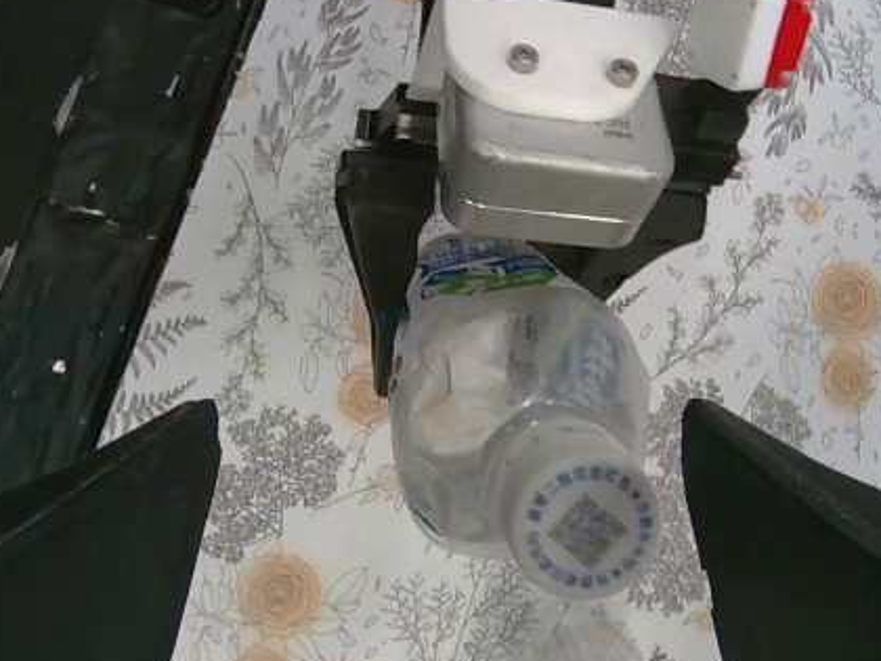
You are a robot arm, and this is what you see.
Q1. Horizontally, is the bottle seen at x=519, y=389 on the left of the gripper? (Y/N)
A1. N.

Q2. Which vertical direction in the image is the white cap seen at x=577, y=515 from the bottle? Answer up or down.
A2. Down.

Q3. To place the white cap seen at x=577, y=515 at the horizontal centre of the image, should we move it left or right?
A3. Left.

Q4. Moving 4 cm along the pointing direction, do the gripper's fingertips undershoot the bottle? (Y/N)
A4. N.

